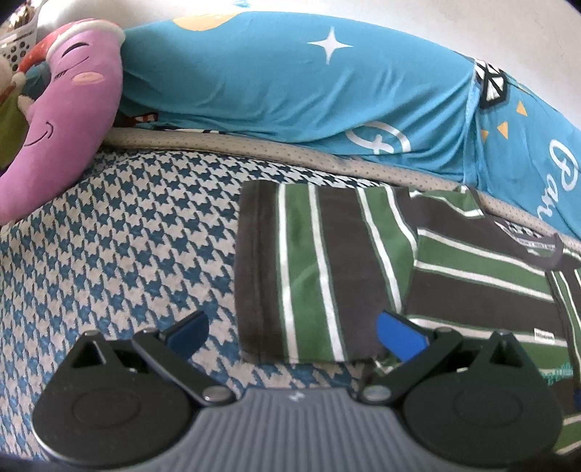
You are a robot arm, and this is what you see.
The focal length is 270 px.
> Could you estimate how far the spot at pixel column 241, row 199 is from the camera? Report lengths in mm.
I'd estimate 237 mm.
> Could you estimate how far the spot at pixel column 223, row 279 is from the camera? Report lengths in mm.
Maybe 192 mm.
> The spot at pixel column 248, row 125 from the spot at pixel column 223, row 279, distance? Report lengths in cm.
roughly 20.9 cm
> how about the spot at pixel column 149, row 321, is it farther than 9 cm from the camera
Yes
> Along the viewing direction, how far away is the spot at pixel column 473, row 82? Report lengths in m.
0.222 m, roughly.
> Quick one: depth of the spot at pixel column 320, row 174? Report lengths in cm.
It's about 28.6 cm away.
